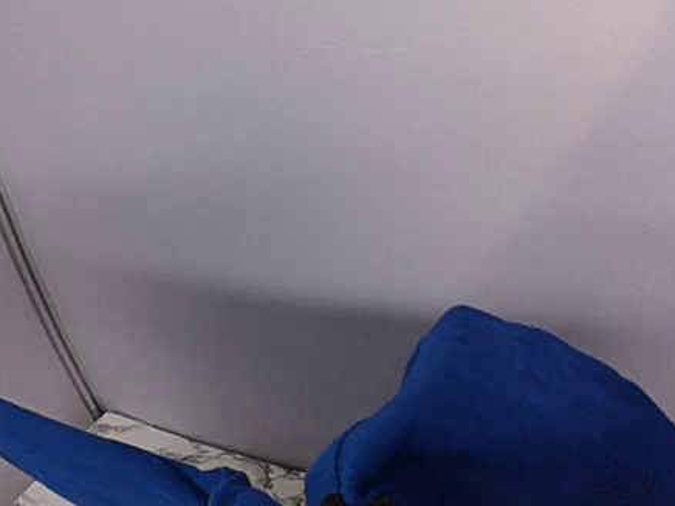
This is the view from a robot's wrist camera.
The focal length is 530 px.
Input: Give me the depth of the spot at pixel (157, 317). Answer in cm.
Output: Around 74.6 cm.
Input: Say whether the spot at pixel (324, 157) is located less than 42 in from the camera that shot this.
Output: yes
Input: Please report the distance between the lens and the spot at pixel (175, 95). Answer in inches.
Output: 21.2 in, roughly.
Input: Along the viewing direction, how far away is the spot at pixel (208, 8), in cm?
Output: That's 46.9 cm.
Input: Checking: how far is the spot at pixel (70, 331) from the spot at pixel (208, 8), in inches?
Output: Close to 27.4 in.
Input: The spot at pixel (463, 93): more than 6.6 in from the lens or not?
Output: yes
